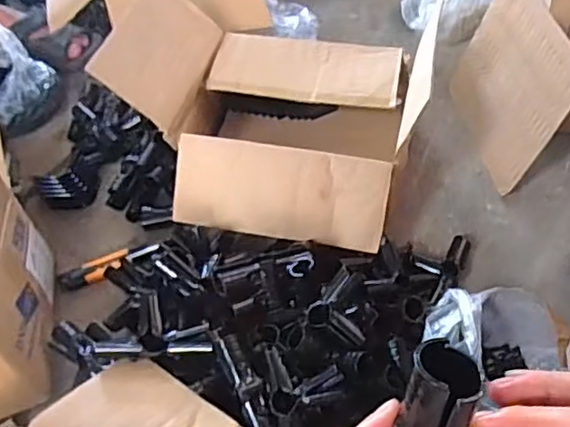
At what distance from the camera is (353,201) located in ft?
2.950

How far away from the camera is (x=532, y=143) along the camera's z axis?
933mm

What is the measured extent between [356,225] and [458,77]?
0.426 metres

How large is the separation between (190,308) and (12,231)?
0.876 feet

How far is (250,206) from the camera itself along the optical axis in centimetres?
92.2

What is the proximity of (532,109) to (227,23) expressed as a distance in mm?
586

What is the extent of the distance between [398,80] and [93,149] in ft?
1.742

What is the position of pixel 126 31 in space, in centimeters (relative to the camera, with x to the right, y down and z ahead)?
(-22.3, -26.9, 98.9)

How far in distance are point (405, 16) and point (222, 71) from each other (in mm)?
417

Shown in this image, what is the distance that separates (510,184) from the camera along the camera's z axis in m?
0.979

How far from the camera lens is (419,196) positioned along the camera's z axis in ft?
3.383

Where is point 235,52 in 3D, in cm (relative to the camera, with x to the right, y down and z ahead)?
(-7.4, -27.2, 109.6)

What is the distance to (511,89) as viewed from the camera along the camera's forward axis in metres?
0.991

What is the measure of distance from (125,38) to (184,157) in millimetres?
202

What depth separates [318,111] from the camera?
3.587 feet

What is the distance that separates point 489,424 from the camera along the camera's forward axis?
0.817 ft

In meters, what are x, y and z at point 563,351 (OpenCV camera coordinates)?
(0.319, 0.158, 0.659)

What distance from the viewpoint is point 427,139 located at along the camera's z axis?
1119 mm
